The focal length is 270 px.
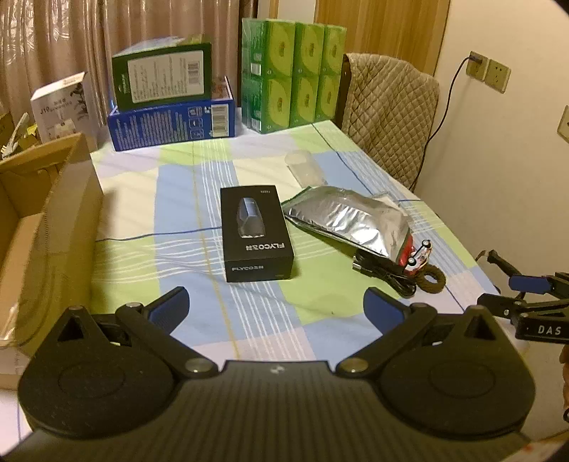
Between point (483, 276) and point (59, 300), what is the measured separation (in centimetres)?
56.5

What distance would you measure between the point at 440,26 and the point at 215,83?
80.6cm

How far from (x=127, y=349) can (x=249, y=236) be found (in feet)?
0.816

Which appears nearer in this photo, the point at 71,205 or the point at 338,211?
the point at 71,205

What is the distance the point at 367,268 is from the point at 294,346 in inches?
5.50

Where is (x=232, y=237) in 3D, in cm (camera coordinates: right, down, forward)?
(-5.1, 1.5, 30.3)

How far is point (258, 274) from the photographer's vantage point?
306 mm

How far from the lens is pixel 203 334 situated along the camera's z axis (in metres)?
0.256

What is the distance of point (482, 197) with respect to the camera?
67.7 cm

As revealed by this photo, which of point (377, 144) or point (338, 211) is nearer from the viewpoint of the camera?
point (338, 211)

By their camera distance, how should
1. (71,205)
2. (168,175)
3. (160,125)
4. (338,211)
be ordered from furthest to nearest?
1. (160,125)
2. (168,175)
3. (338,211)
4. (71,205)

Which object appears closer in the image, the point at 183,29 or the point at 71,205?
the point at 71,205

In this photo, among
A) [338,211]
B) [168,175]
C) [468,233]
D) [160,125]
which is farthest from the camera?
[468,233]

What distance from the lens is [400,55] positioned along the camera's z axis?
670mm

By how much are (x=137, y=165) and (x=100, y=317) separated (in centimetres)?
46.2

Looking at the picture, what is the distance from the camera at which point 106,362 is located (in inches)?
2.03

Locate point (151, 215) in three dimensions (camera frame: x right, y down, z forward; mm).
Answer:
(-191, -13, 374)

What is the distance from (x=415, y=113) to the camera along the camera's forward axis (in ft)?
2.538

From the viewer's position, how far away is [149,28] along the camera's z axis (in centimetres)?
100.4

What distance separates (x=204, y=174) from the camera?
454mm

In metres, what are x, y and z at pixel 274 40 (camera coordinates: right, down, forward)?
(-0.005, -0.372, 0.443)

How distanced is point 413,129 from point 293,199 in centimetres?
67.3

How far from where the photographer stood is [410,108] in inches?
29.83
